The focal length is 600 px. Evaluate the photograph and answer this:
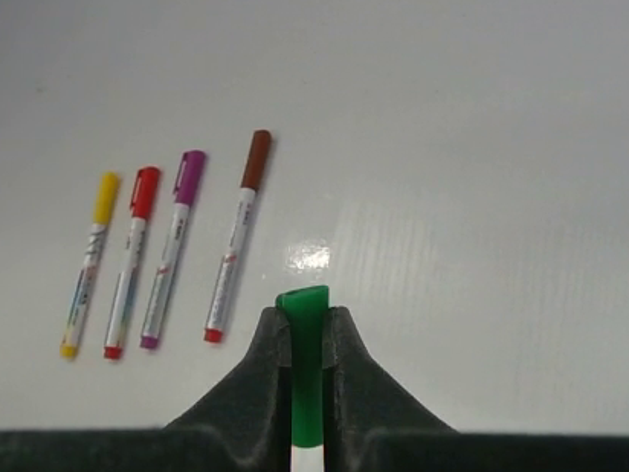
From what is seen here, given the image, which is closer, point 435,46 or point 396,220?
point 396,220

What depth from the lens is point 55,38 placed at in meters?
0.59

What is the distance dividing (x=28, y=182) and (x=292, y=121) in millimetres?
269

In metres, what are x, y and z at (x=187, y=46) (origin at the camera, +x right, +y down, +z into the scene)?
(-0.102, -0.152, 0.486)

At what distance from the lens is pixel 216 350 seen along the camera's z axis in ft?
1.19

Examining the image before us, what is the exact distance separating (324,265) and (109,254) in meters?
0.18

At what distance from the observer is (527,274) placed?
0.29m

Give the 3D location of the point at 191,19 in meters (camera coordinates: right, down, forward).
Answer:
(-0.101, -0.178, 0.497)

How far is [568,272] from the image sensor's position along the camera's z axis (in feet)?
0.92

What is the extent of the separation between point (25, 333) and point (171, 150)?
0.18m

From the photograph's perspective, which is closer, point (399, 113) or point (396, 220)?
point (396, 220)

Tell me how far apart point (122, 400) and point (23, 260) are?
0.586ft

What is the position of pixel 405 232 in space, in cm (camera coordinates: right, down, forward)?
(5.0, -0.1, 33.0)

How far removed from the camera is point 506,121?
0.33 m

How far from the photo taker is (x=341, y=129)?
377mm

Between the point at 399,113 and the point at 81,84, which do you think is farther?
the point at 81,84

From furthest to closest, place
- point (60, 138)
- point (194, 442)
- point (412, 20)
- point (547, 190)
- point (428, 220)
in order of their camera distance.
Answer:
point (60, 138) > point (412, 20) > point (428, 220) > point (547, 190) > point (194, 442)

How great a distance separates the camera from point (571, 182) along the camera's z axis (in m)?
0.29

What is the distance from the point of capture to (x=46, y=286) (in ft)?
1.51

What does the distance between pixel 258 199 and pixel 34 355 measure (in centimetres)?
21.1

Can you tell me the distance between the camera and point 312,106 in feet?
1.30

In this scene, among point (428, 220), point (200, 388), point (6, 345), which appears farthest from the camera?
point (6, 345)

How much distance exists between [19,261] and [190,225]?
7.05 inches
